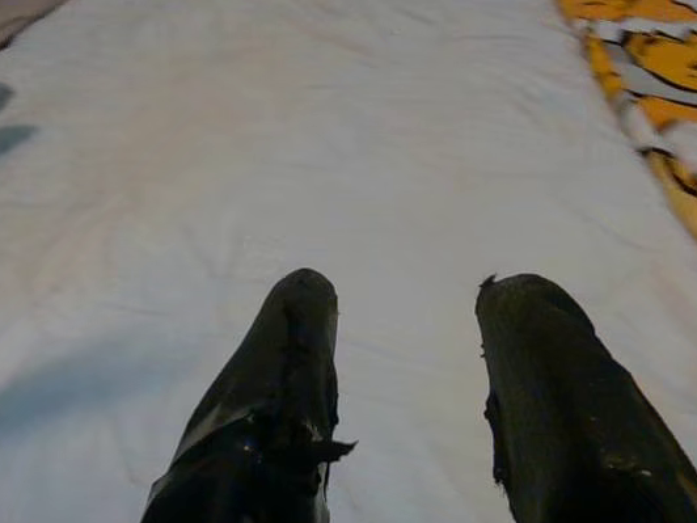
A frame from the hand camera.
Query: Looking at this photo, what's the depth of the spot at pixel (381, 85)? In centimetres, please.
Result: about 53.8 cm
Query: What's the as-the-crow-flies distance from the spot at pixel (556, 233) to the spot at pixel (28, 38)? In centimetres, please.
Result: about 72.1 cm
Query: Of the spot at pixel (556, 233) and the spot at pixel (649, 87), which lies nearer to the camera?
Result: the spot at pixel (556, 233)
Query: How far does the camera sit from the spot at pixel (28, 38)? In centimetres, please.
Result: about 71.4 cm
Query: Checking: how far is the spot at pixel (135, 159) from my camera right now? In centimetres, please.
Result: about 47.5 cm
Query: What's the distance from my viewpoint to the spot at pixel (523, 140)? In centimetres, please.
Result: about 44.6 cm
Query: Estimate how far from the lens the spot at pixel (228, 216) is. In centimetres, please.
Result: about 40.9 cm
